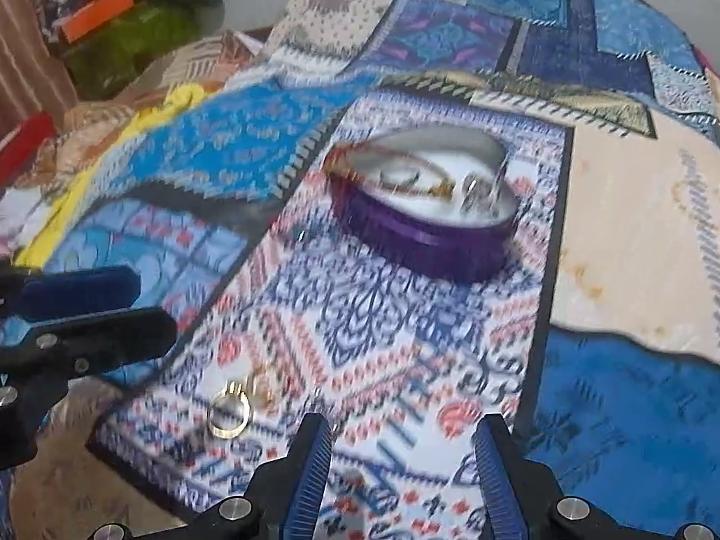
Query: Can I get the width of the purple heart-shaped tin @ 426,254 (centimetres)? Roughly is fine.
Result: My estimate is 9 cm.
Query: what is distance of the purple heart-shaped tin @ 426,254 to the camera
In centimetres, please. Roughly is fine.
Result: Depth: 20 cm.
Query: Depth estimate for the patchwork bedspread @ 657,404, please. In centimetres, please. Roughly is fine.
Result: It's roughly 15 cm from the lens.
